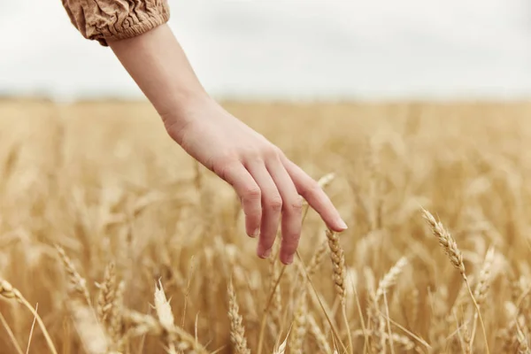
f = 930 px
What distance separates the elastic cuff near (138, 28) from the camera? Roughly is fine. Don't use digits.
Ninety-seven centimetres.
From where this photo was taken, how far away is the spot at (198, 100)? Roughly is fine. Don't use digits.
Ninety-eight centimetres.
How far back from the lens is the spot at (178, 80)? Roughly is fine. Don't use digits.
Ninety-eight centimetres.
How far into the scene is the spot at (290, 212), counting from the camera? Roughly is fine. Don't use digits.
Ninety-seven centimetres.
